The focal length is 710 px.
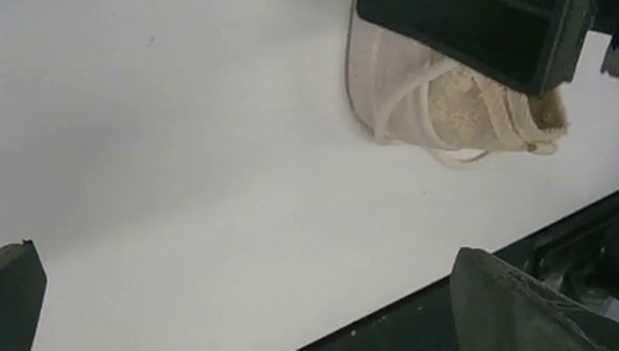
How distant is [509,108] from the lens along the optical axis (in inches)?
11.51

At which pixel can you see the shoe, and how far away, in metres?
[434, 108], 0.312 metres

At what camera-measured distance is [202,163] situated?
302 mm

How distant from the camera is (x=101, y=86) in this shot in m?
0.26

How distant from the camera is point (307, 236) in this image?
14.34 inches

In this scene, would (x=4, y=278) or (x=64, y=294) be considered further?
(x=64, y=294)

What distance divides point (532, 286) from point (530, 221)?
0.41 meters

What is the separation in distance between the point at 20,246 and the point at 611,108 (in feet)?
1.53

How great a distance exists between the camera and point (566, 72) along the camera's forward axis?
208 mm

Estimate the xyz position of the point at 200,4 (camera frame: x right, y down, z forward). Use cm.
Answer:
(-4.2, -6.6, 27.0)

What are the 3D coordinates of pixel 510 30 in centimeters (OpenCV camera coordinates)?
(6.0, -4.4, 21.5)

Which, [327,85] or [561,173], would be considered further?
[561,173]

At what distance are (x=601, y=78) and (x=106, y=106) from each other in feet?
1.16

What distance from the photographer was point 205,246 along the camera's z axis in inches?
12.66

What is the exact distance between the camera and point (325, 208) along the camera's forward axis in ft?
1.19

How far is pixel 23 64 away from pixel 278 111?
117mm

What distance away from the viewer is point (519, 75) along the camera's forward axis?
0.688ft
